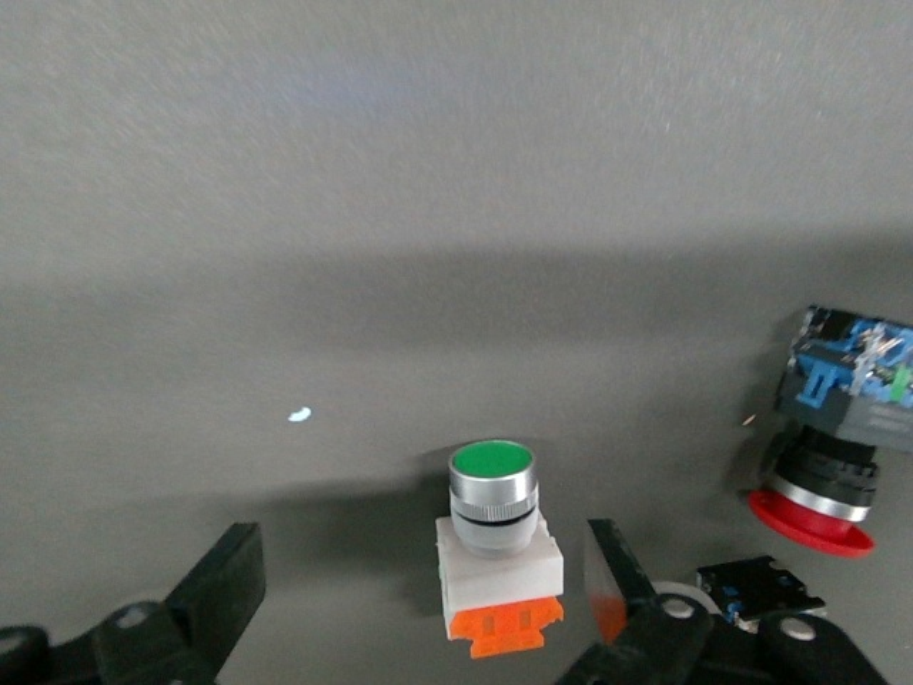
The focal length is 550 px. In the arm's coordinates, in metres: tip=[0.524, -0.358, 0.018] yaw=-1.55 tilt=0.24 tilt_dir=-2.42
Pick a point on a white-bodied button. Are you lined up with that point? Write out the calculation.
White-bodied button: at (501, 548)
Spot straight below the gripper: (419, 513)
Error right in the image ≈ 0.023 m
Error up in the image ≈ 0.002 m
Image right, in the arm's axes = (cos(yaw), sin(yaw)) = (cos(-1.55), sin(-1.55)) = (0.021, -1.000)
Image up, in the arm's axes = (-sin(yaw), cos(yaw)) = (1.000, 0.021)
Move = error right * image right + error up * image up = 0.023 * (0.021, -1.000) + 0.002 * (1.000, 0.021) = (0.002, -0.023) m
Goal = tip + move = (0.524, -0.358) + (0.002, -0.023) = (0.526, -0.381) m
Distance to move = sqrt(0.002^2 + (-0.023)^2) = 0.023 m
Lined up (within 0.02 m)? 0.023 >= 0.02, so no
